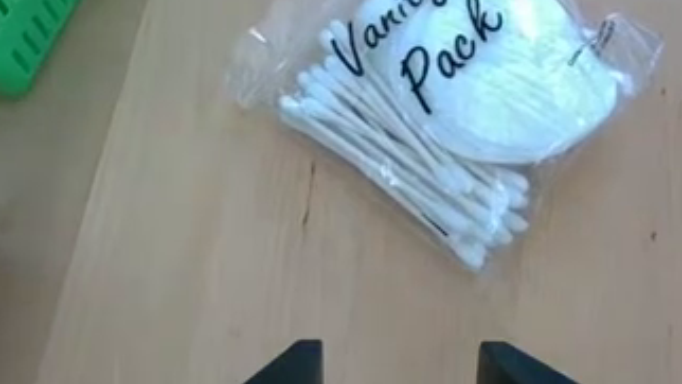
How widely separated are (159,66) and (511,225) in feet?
0.436

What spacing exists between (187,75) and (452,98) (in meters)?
0.096

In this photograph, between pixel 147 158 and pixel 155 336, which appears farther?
pixel 147 158

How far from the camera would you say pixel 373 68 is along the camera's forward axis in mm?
212

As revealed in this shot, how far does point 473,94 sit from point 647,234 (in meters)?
0.064

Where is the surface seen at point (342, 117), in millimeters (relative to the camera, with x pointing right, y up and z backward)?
(0, 23, -216)

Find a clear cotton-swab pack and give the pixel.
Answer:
(467,85)

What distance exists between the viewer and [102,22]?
0.836 ft

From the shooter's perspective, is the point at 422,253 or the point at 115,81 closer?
the point at 422,253

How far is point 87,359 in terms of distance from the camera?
0.206 m

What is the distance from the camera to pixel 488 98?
19.4 centimetres

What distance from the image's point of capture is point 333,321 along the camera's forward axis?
20.0 cm

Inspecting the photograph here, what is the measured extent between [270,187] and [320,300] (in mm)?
41

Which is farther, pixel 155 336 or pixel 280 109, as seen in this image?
pixel 280 109

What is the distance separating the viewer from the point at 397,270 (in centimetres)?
20.4

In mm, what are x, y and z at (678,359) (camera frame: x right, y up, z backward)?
(92, -45, -183)

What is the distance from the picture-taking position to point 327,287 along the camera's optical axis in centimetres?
20.5

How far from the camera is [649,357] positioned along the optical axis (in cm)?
18.4
